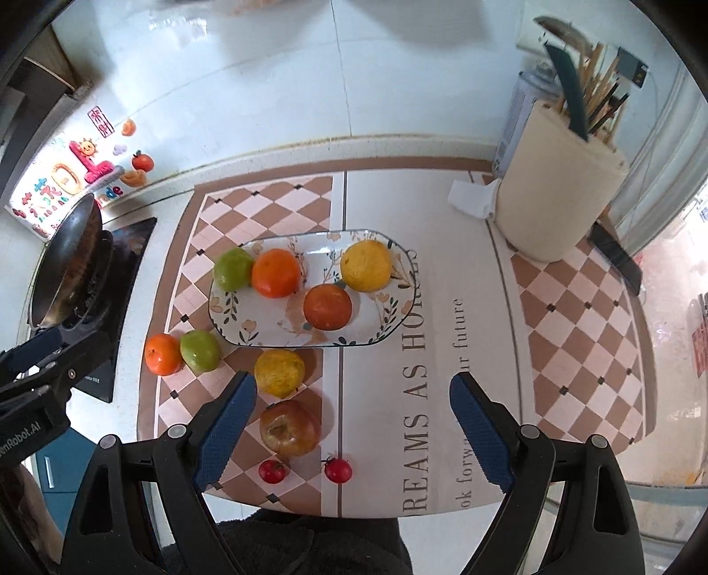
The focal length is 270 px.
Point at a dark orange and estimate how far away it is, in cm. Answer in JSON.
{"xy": [276, 268], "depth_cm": 32.2}
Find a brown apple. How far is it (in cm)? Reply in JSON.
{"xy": [291, 430], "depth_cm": 25.1}
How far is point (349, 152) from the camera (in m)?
0.449
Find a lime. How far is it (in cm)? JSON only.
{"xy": [232, 268], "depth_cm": 32.7}
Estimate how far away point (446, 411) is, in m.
0.291
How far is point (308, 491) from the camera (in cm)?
26.8
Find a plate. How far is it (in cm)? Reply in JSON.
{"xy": [247, 318], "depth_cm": 35.3}
